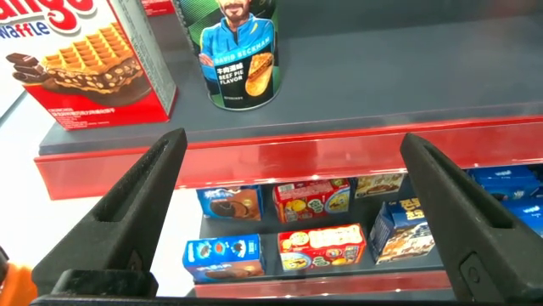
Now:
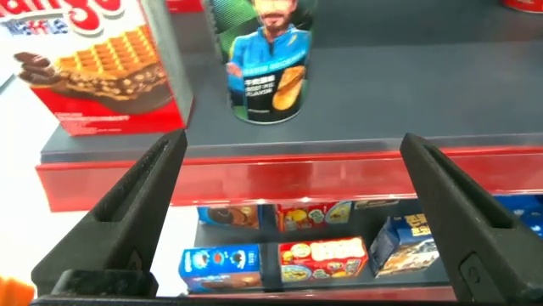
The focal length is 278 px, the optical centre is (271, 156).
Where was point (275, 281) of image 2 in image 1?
[276, 269]
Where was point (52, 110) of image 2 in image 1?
[45, 106]
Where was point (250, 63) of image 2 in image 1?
[219, 52]
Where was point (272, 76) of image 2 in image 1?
[240, 64]
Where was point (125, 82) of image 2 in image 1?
[106, 76]
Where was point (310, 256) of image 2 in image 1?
[308, 243]
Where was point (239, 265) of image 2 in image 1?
[240, 254]
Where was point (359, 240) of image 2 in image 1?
[356, 226]
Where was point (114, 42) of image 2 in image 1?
[91, 39]
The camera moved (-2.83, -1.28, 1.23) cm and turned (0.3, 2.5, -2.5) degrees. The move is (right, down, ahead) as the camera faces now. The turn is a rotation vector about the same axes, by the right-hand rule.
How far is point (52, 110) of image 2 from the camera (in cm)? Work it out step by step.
Match in image 1: (45, 106)
Lens distortion: small
Corrected for the turn = (45, 106) rotated by (-0.3, -2.5, 2.5) degrees = (27, 95)
Shift in x = 27 - 52 = -25 px
Pixels from centre = 27 - 271 = -244 px
Depth = (focal length × move right - pixels from centre × move ahead) / shift = (278 × (-2.83) - (-244) × 1.23) / (-25) = (-786.74 - (-300.12)) / (-25) = -486.62 / (-25) = 19.5 cm
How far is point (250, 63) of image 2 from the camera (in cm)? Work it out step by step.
Match in image 1: (219, 52)
Lens distortion: small
Corrected for the turn = (219, 52) rotated by (-0.3, -2.5, 2.5) degrees = (211, 50)
Shift in x = 211 - 250 = -39 px
Pixels from centre = 211 - 271 = -60 px
Depth = (focal length × move right - pixels from centre × move ahead) / shift = (278 × (-2.83) - (-60) × 1.23) / (-39) = (-786.74 - (-73.8)) / (-39) = -712.94 / (-39) = 18.3 cm
